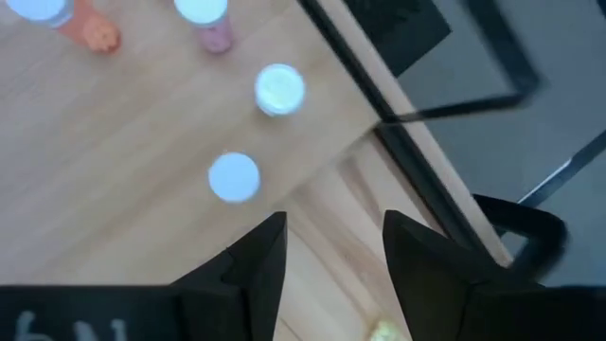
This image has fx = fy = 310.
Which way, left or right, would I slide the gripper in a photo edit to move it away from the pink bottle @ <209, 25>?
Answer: right
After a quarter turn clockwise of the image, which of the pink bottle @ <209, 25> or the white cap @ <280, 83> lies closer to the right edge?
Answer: the pink bottle
